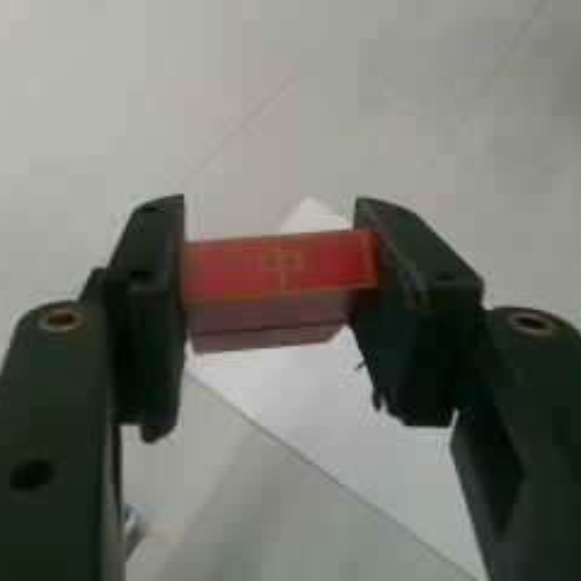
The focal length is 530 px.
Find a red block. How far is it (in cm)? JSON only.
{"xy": [277, 289], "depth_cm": 7.6}
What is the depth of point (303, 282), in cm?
7.7
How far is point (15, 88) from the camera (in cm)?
26.8
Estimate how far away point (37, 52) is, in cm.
28.3
